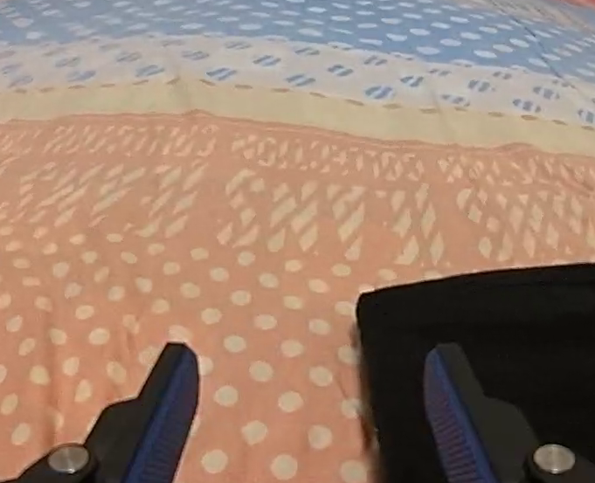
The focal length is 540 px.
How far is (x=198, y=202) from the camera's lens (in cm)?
31.1

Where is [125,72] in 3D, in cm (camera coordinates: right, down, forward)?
(-16.7, -16.3, 48.2)

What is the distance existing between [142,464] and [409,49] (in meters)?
0.603

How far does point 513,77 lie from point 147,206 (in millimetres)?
430

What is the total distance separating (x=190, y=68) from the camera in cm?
48.9

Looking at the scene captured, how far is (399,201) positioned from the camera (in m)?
0.326

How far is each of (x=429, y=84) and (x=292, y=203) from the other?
0.870ft

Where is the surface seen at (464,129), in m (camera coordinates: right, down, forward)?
(0.137, -0.091, 0.418)

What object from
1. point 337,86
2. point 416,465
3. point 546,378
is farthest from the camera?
point 337,86

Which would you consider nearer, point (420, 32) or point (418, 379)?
point (418, 379)

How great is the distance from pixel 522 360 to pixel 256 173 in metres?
0.209

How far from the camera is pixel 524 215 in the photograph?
31.2cm

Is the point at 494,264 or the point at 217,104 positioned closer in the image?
the point at 494,264

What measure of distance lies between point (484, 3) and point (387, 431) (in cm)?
98.4

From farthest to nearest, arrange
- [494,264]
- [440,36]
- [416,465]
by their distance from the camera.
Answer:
[440,36]
[494,264]
[416,465]

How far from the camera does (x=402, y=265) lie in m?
0.276

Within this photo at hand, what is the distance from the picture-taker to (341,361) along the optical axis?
220mm

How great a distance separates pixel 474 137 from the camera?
405mm

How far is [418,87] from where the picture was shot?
1.615 feet

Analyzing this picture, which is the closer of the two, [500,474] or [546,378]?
[500,474]

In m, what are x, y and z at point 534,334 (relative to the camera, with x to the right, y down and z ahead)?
(0.093, 0.037, 0.196)

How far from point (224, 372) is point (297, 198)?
0.456 ft

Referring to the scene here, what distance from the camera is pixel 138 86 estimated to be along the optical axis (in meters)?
0.450
